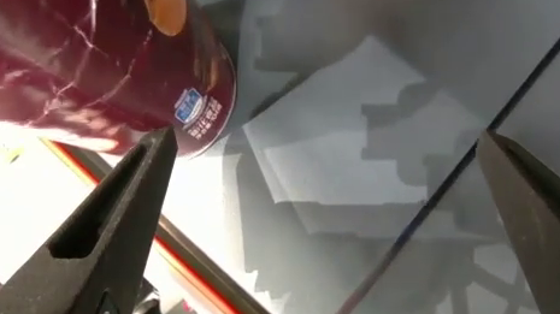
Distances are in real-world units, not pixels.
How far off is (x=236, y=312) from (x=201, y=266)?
24mm

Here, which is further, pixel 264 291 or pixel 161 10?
pixel 264 291

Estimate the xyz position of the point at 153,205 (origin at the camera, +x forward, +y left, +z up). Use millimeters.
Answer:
(106, 33, -13)

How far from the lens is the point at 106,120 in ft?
0.353

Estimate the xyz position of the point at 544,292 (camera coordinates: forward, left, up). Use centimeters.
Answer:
(8.7, -6.1, -3.1)

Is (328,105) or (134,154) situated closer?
(134,154)

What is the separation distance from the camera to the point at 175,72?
11.7 centimetres

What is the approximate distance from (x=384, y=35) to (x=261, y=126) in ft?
0.237

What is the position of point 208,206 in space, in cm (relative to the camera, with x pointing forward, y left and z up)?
(17.3, 3.0, -2.1)

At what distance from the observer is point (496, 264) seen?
6.33 inches

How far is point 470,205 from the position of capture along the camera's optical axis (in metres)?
0.166

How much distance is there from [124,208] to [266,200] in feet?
0.286

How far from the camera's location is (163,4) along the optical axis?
0.099m

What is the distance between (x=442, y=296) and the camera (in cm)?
16.0

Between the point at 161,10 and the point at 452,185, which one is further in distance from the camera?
the point at 452,185

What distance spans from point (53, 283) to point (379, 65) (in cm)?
15.2

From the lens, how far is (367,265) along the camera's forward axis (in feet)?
0.539

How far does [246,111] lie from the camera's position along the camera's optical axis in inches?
7.06

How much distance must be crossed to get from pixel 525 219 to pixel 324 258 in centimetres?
8.7

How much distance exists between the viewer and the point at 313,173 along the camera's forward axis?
0.172 meters

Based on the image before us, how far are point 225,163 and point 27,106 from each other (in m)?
0.096
